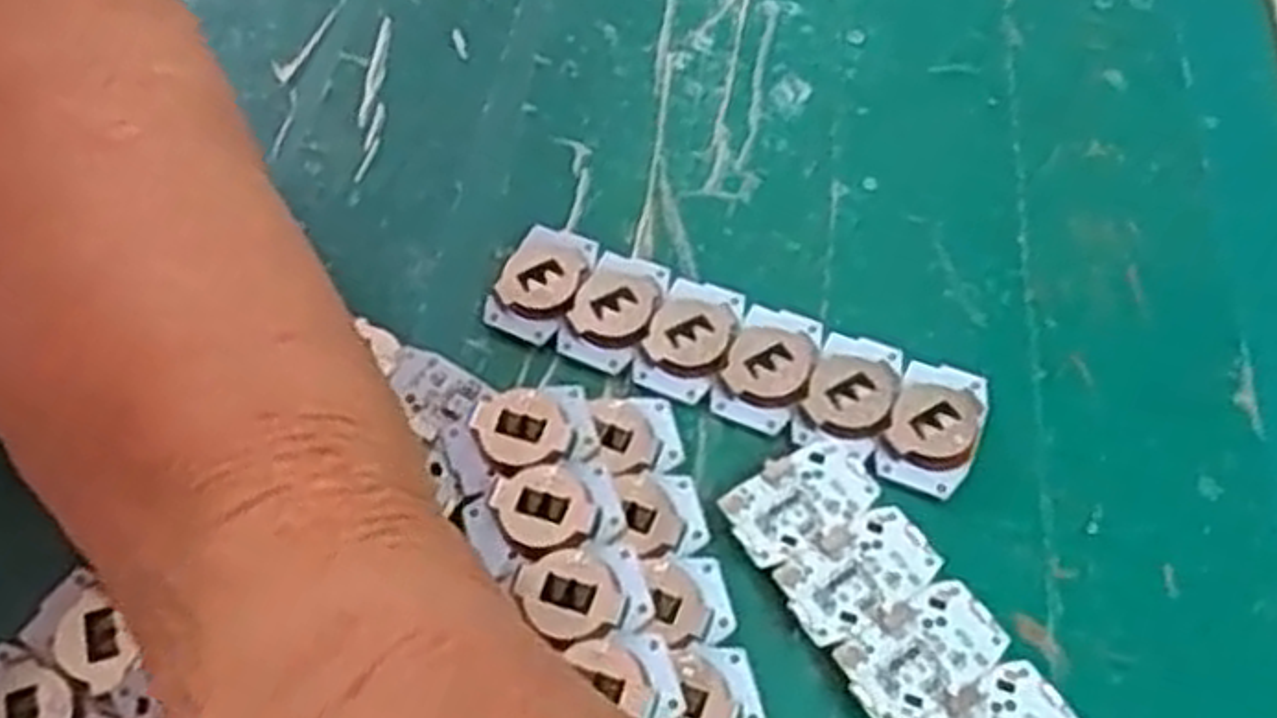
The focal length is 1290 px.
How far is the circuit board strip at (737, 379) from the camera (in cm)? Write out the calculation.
Endpoints: (496, 276), (978, 447)
Physical span ≈ 11.1 cm
Span in pixels = sqrt((978 - 496)^2 + (447 - 276)^2) = 511 px
Depth = focal length * physical span / span in pixels = 1290 * 11.1 / 511 = 28.0 cm
